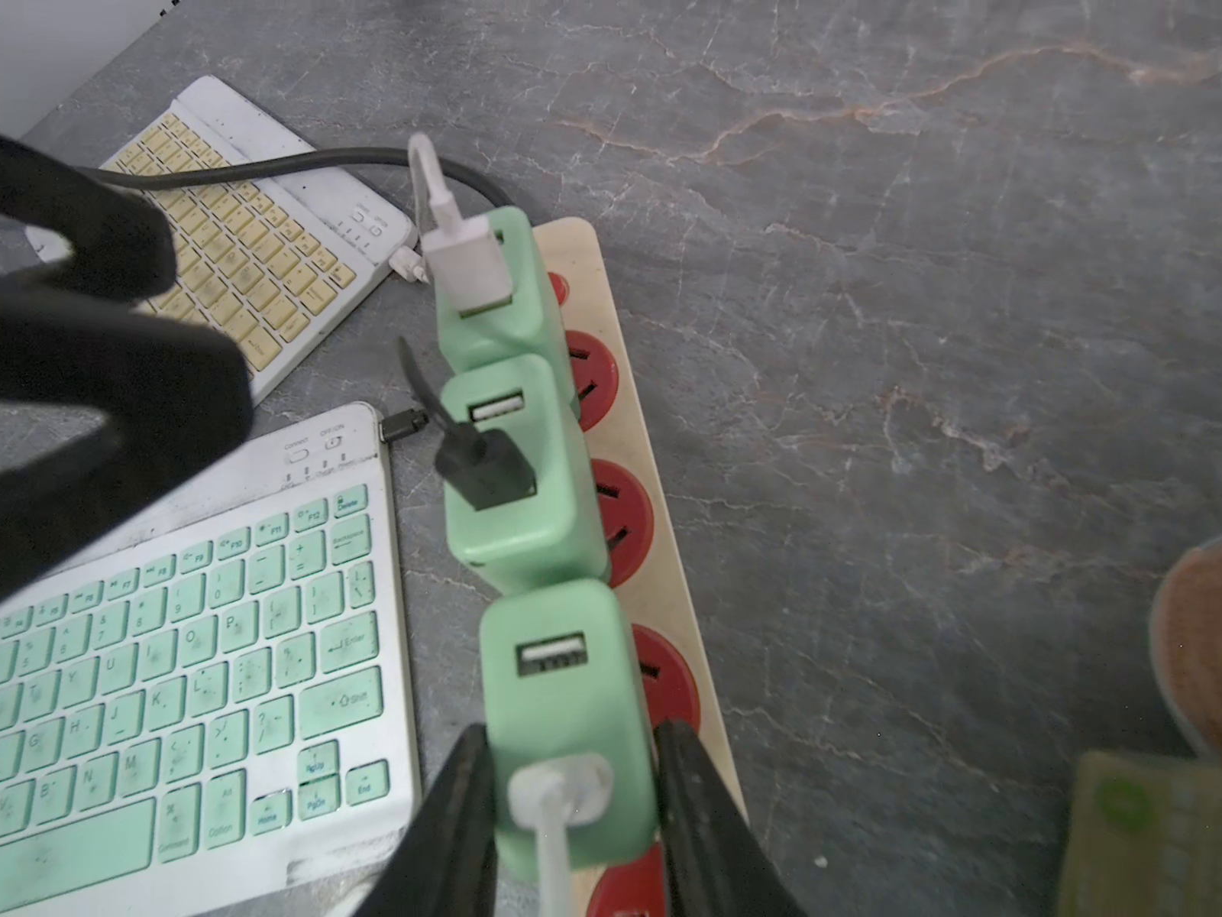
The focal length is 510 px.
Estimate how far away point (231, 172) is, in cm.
28.5
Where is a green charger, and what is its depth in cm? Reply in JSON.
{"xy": [562, 673], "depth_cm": 8.6}
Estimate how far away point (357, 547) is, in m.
0.19
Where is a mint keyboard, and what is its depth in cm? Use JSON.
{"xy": [150, 720], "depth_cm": 17.9}
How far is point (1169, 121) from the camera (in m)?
0.18
